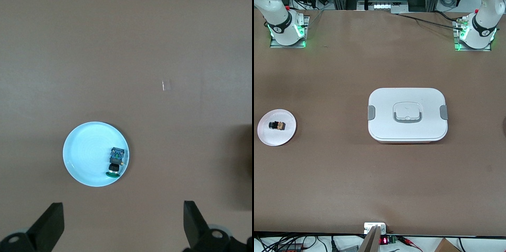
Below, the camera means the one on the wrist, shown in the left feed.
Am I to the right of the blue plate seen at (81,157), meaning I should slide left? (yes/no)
Yes.
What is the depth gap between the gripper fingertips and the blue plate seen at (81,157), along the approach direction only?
41.5 centimeters.
